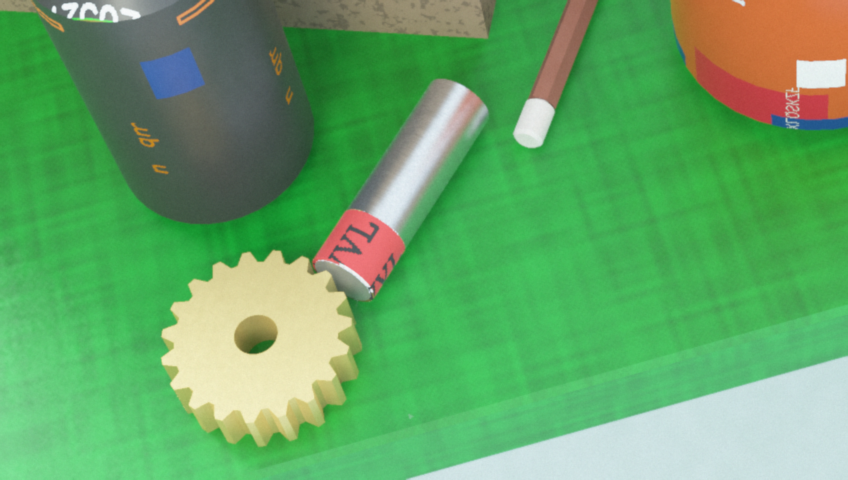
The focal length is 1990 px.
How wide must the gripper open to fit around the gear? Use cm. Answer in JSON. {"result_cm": 5.6}
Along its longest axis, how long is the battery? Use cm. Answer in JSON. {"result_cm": 7.2}
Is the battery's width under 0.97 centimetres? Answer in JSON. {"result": false}
